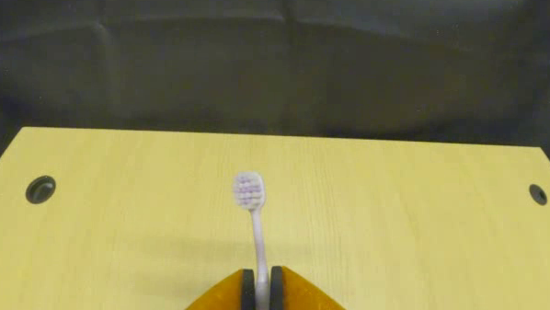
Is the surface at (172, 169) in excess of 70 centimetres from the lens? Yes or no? no
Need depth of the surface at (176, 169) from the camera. 41.4 centimetres
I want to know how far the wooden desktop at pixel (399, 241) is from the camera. 35.8 centimetres
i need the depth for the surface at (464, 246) 35.1 centimetres
